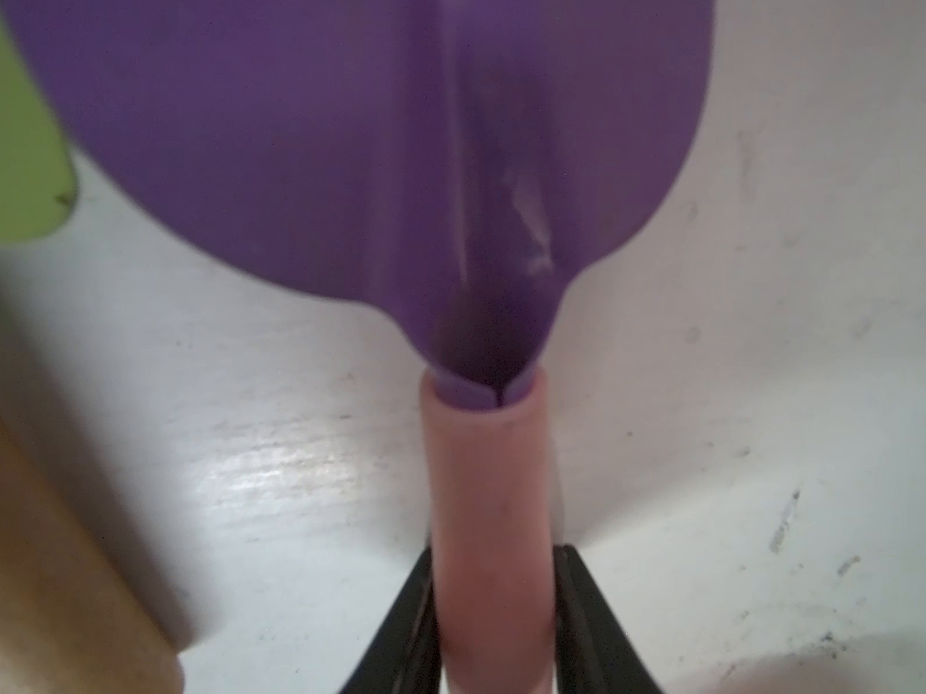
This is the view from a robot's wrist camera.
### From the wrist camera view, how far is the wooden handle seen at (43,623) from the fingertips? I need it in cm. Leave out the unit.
8.0

